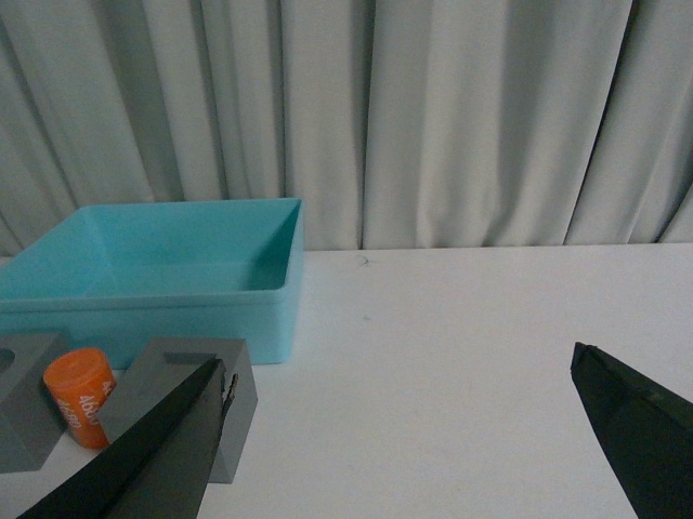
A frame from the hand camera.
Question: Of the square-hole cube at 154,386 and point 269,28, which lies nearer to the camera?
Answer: square-hole cube at 154,386

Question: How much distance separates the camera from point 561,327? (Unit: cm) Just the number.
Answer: 52.5

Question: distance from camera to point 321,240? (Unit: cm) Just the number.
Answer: 68.6

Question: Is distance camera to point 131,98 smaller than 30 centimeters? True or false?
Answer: False.

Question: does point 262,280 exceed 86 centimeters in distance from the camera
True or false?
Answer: False.

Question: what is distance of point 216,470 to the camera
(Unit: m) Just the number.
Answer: 0.348

